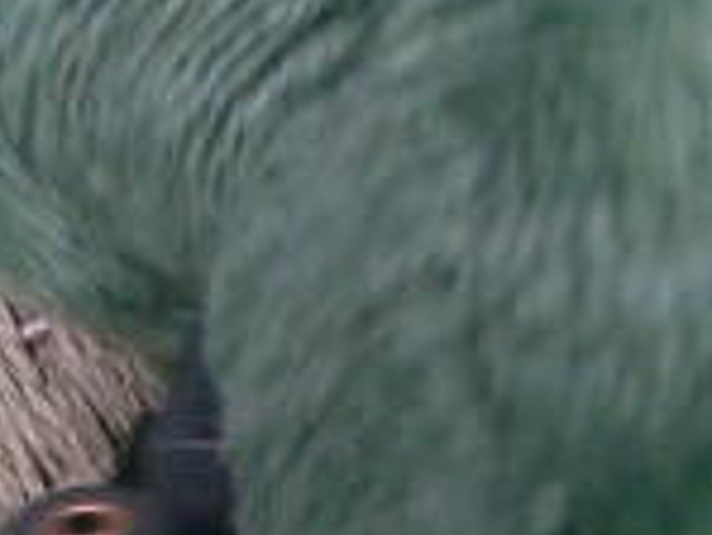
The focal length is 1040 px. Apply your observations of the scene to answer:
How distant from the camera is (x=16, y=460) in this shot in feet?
0.487

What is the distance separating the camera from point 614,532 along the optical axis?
6.0 cm

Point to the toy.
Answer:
(518,198)

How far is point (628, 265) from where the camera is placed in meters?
0.063

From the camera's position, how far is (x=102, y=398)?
0.150 m

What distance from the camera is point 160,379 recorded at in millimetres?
150

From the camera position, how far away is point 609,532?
0.060 m

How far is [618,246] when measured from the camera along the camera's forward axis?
0.207 ft
